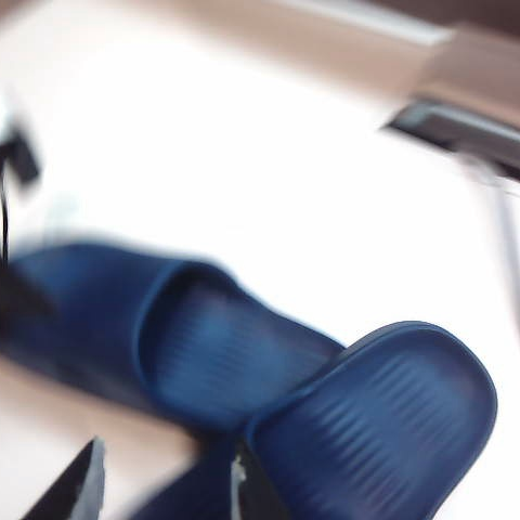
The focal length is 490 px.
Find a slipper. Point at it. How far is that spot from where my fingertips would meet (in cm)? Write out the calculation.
Where the fingertips would meet: pixel (169, 450), depth ≈ 9.6 cm
Slipper: pixel (157, 335), depth ≈ 32.8 cm
Forward = object depth − fingertip depth = 32.8 − 9.6 = 23.2 cm
Right of the fingertips ≈ -2.9 cm
Down from the fingertips ≈ 1.4 cm
Total distance = √(forward² + right² + down²) = √(23.2² + (-2.9)² + 1.4²) = 23.4 cm
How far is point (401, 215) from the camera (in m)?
0.41
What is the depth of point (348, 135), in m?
0.47
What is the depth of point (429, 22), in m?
0.51
